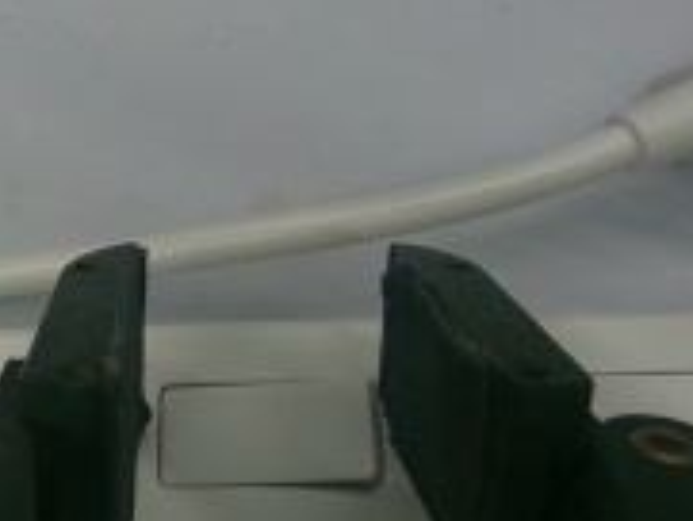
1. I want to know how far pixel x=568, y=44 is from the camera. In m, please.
0.174 m
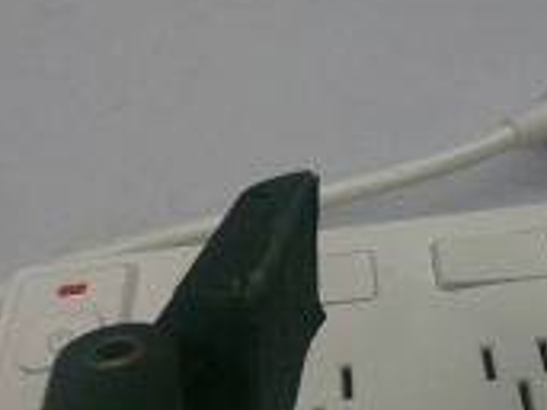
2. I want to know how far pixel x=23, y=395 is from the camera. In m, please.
0.167 m
